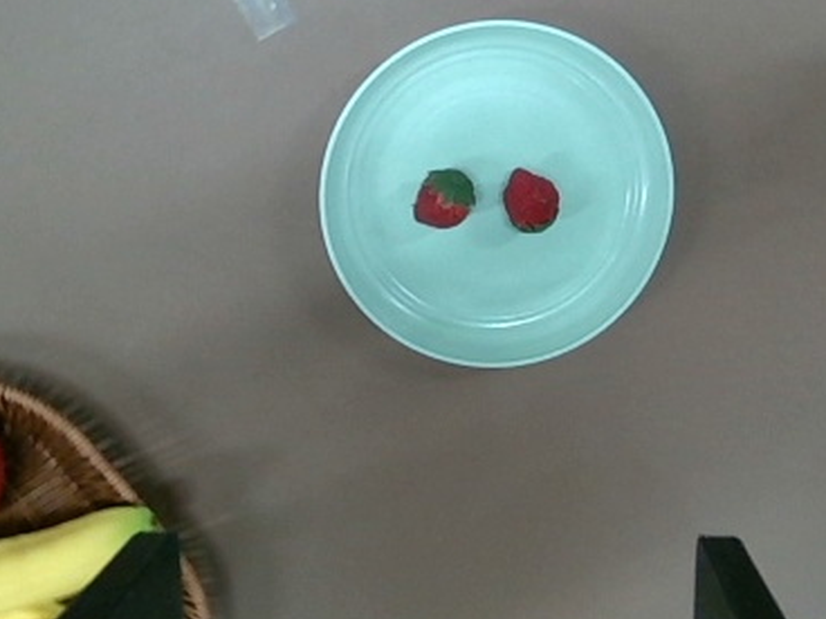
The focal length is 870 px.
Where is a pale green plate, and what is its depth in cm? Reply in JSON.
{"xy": [485, 97], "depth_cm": 48.7}
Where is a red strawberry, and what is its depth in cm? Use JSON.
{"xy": [530, 198], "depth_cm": 46.9}
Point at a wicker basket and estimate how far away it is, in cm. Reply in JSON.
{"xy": [63, 474], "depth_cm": 49.7}
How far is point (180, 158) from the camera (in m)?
0.478
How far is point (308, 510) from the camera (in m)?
0.537
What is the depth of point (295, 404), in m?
0.520
